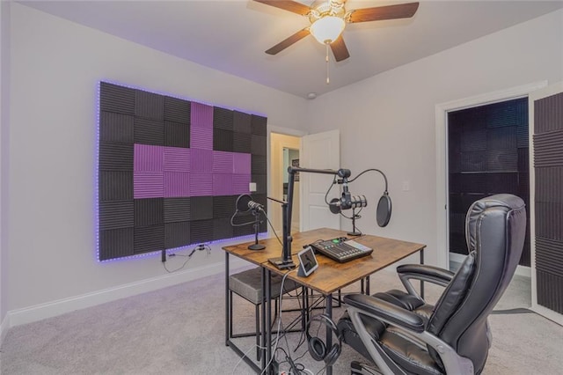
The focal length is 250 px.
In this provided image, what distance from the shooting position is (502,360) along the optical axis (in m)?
1.66

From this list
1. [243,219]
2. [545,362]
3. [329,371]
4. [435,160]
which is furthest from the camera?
[243,219]

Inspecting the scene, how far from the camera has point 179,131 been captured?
9.92 ft

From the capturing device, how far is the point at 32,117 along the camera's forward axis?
7.29ft

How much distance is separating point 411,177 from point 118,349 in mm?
3509

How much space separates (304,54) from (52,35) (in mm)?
2517

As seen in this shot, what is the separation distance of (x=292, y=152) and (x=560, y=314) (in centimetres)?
582

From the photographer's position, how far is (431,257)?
3.06m

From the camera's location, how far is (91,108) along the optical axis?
8.23 feet

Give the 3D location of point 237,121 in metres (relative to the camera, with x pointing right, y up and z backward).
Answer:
(-0.63, 0.94, -3.56)

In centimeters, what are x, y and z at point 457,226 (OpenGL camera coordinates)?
(283, -63, -397)

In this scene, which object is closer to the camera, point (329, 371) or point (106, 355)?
point (329, 371)

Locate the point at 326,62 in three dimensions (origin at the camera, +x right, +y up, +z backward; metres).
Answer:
(0.58, 1.60, -3.15)

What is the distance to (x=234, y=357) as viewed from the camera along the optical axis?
1703 millimetres

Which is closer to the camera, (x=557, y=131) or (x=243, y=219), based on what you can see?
(x=557, y=131)

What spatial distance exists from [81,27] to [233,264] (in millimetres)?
3171

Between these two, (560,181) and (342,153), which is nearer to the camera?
(560,181)

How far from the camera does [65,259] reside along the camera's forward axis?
238cm

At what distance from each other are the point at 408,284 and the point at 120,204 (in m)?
2.72

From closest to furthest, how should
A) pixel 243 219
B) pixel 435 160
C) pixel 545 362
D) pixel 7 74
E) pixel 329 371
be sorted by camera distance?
1. pixel 329 371
2. pixel 545 362
3. pixel 7 74
4. pixel 435 160
5. pixel 243 219

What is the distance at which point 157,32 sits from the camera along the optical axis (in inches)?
101

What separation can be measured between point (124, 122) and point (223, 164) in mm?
1227

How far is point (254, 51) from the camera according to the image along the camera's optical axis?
291 centimetres
